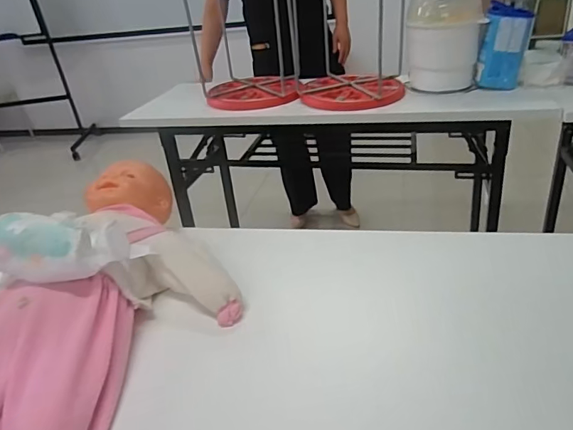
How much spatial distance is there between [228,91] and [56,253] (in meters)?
1.037

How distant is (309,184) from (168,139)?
0.961 m

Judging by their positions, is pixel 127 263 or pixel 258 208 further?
pixel 258 208

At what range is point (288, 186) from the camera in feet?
7.415

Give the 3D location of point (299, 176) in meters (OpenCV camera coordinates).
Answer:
(0.068, -0.195, 2.225)

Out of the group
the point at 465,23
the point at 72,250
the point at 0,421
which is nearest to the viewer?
the point at 0,421

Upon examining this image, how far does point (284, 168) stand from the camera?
2.217 meters

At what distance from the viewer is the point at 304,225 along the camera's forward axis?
2325 mm

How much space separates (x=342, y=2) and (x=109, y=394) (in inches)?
70.85

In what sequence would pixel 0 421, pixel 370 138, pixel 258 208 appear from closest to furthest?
pixel 0 421, pixel 370 138, pixel 258 208

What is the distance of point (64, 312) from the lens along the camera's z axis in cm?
50.1

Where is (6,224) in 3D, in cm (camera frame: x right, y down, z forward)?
(-31.3, 1.0, 52.8)

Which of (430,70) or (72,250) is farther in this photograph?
(430,70)

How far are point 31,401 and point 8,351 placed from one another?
67 mm

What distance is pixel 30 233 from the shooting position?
52.1 centimetres

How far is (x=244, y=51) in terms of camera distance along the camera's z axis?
189.1cm

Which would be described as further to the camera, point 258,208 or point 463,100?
point 258,208

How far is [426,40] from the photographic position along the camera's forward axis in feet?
4.239

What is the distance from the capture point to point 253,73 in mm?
1905

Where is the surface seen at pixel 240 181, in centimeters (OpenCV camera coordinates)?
(-27.3, -20.9, 274.6)

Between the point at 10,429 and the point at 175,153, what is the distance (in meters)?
1.110

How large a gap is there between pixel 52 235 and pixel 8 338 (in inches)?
4.38

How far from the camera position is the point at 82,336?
483 mm
